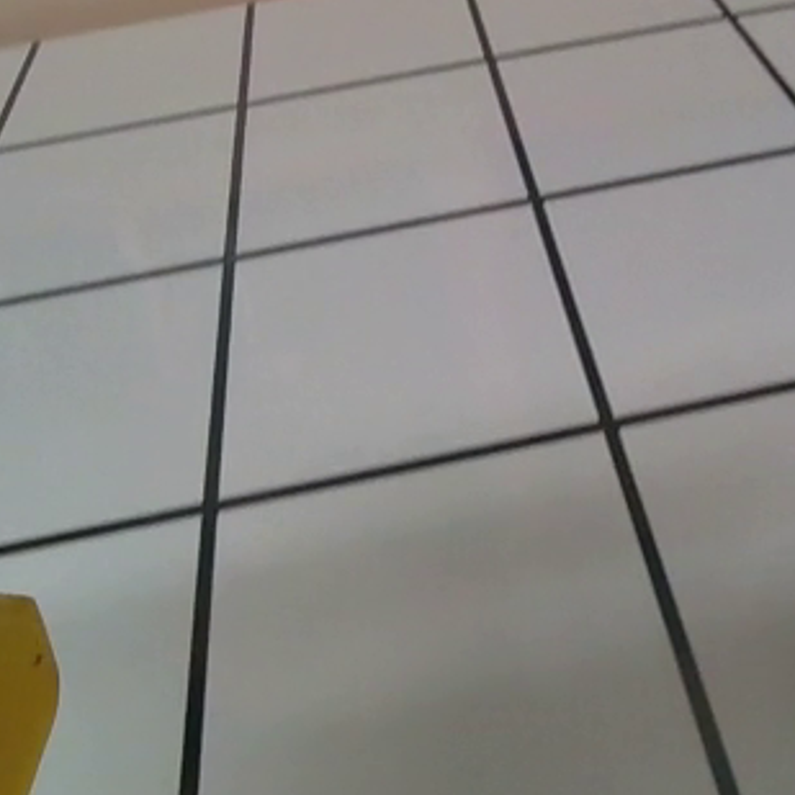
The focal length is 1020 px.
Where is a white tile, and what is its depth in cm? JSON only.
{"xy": [446, 695], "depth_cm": 20.3}
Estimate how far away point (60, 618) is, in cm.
22.6
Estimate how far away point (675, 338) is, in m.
0.275
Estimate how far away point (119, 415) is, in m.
0.275
